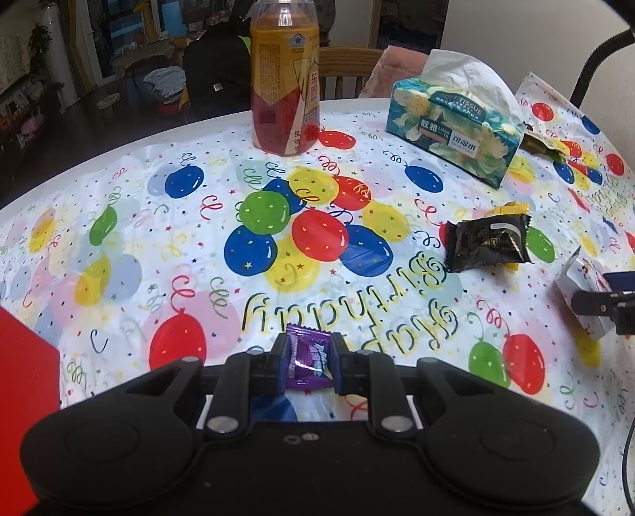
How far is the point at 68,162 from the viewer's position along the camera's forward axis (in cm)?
162.9

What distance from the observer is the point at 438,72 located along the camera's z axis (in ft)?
0.887

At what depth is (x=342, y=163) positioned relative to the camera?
289 mm

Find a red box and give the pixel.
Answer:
[24, 381]

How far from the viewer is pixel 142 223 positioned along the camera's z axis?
0.234 m

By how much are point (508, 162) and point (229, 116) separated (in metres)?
0.353

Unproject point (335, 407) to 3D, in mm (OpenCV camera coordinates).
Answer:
(13, 78, 155)

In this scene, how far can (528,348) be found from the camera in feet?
0.567

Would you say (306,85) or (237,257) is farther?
(306,85)

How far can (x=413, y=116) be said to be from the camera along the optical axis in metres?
0.295

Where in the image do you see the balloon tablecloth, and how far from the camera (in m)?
(119,246), 0.219 m

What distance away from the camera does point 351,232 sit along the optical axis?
0.762 feet

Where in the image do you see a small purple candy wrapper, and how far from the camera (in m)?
(308, 363), 0.141 m

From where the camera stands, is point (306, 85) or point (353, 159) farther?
point (353, 159)

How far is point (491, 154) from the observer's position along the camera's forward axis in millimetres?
258

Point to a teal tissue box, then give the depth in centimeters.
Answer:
(453,127), 27.0 centimeters

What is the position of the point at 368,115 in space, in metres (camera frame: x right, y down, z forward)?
(0.077, -0.213, 0.363)

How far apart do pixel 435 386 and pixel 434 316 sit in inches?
4.89

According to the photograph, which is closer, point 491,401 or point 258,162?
point 491,401

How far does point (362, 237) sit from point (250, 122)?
231 millimetres

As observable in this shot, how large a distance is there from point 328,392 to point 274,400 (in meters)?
0.031

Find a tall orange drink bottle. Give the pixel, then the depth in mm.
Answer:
(286, 76), 224 mm

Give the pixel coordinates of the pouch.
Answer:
(586,275)
